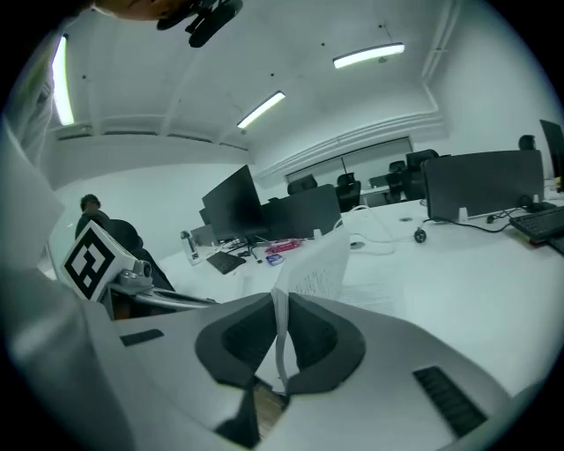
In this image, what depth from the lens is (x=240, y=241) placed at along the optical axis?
1.05 m

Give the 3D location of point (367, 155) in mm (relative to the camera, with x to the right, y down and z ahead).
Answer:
(2071, -1757, 2806)

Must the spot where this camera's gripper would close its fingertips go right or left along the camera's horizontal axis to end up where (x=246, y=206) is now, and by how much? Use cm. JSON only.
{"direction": "left", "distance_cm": 20.0}

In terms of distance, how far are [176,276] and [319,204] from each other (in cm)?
96.2

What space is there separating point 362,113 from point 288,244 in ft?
10.94

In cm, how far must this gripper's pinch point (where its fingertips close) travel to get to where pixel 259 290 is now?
31.5

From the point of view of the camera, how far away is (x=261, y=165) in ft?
12.88

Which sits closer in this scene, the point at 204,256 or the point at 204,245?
the point at 204,256

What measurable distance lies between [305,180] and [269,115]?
9.220ft

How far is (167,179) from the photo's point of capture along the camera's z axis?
7.032 ft

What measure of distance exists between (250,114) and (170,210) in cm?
242.5

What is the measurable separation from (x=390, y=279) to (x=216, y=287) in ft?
1.82

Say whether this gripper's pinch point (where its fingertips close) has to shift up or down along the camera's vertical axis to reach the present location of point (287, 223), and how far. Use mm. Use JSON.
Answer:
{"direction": "up", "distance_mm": 66}

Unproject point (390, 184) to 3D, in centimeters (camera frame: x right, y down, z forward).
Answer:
(197.7, -76.9, 206.0)

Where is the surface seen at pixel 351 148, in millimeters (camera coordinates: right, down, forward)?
(1597, -1868, 2776)

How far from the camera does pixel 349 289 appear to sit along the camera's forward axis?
258mm

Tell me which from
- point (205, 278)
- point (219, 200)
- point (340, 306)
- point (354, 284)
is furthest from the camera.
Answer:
point (219, 200)

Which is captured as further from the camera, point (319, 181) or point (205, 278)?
point (319, 181)

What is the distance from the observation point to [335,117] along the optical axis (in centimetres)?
243.6

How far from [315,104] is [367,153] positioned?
1740 millimetres

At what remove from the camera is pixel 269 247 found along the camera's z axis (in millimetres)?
659

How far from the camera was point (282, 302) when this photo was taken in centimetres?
9.7

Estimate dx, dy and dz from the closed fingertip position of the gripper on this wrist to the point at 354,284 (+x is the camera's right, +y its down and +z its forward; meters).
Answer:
(0.169, 0.083, 0.170)

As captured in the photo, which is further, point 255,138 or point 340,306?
point 255,138

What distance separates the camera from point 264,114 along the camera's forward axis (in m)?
2.76

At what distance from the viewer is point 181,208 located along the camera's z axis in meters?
2.30

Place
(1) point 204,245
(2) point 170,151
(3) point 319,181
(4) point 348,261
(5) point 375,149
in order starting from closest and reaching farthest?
1. (4) point 348,261
2. (1) point 204,245
3. (2) point 170,151
4. (5) point 375,149
5. (3) point 319,181
